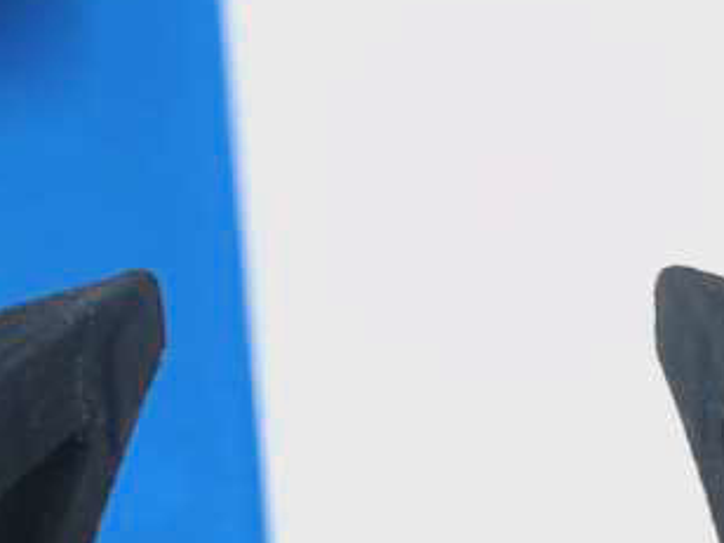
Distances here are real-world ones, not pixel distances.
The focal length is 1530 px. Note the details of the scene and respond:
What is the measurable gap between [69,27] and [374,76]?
6.2cm

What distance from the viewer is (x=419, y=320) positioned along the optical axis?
0.28 metres

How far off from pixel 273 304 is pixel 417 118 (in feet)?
0.15

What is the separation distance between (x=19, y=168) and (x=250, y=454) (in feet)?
0.24

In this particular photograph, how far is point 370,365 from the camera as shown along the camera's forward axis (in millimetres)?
283

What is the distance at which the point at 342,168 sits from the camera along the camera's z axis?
294mm

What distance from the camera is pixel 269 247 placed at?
0.950 feet

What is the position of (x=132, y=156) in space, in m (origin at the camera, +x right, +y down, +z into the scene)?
(-0.044, -0.022, 0.298)

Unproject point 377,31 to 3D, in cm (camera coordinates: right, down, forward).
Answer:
(0.3, -4.8, 30.3)

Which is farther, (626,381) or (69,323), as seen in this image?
(626,381)

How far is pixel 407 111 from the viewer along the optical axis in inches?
11.71

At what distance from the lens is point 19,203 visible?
0.30 m

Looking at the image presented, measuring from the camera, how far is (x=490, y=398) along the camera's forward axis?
0.28m

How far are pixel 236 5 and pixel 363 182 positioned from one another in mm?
45

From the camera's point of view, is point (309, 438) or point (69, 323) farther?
point (309, 438)

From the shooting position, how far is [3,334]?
12.3 centimetres

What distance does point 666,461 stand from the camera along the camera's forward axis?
277 mm

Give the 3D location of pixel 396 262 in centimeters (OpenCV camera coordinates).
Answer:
(0.6, -0.2, 28.8)

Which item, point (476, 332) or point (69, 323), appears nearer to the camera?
point (69, 323)

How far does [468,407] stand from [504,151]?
2.01 inches

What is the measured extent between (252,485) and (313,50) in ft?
0.28
